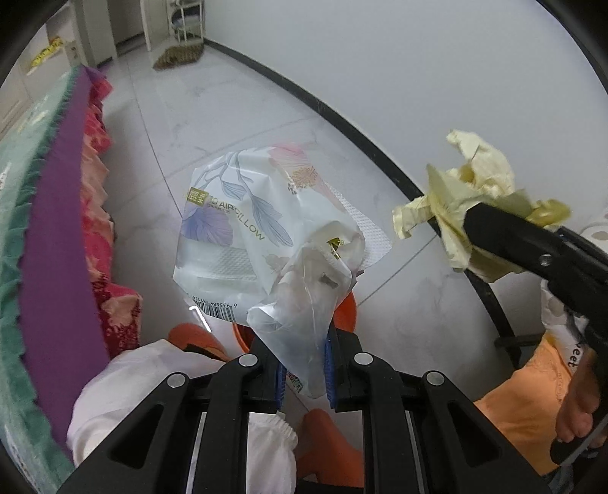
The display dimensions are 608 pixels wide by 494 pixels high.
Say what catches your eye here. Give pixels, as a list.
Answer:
- clear plastic wrapper (265,235)

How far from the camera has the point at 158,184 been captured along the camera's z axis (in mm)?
748

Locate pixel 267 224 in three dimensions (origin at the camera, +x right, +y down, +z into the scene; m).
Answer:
(-0.014, -0.015, 0.092)

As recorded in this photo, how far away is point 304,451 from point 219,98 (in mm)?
1588

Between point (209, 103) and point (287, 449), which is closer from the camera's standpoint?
point (287, 449)

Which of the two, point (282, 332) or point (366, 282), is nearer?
point (282, 332)

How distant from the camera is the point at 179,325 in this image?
0.585m

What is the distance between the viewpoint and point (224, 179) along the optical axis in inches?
3.91

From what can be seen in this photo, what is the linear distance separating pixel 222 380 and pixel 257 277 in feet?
0.149

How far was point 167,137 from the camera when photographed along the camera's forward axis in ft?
2.763

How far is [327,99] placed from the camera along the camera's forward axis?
0.922 metres

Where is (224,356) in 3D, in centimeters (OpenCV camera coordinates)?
(-20.4, 24.5, 54.4)

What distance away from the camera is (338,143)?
953 millimetres

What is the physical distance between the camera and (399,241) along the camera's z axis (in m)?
0.810

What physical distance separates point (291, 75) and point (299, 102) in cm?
17.5

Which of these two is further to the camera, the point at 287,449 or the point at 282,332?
the point at 287,449

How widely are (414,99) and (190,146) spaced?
0.915 m

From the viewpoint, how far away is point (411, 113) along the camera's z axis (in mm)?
665
